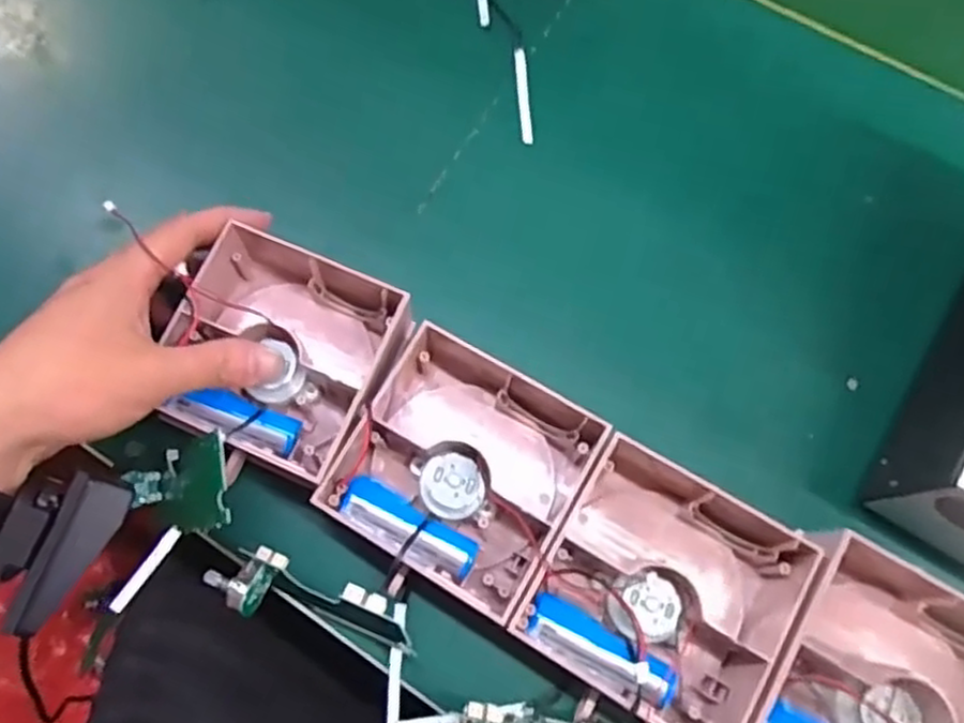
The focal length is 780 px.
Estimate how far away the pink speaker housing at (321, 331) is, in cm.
39.3
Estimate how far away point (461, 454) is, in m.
0.352
